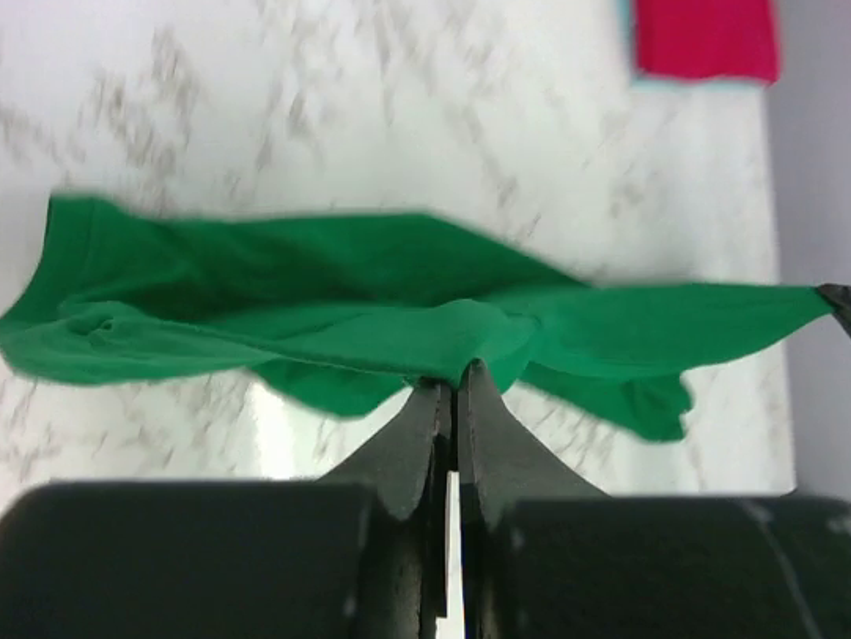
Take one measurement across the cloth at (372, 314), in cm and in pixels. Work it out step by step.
Real span ≈ 53.5 cm
Edge pixels: (27, 288), (766, 345)
Apparent span = √((766 - 27)² + (345 - 288)²) = 741 px
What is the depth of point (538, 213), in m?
0.55
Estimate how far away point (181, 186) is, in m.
0.39
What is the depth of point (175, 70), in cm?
38.6
